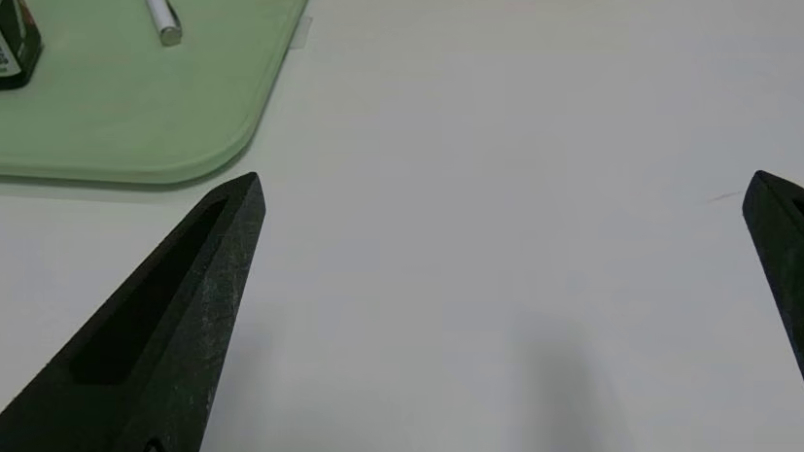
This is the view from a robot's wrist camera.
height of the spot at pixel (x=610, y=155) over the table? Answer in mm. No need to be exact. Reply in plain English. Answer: It's 0 millimetres up.
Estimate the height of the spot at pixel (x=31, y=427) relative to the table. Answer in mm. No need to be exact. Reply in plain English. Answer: Its height is 116 millimetres.
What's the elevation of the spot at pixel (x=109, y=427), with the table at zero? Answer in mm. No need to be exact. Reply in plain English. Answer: Its height is 116 millimetres.
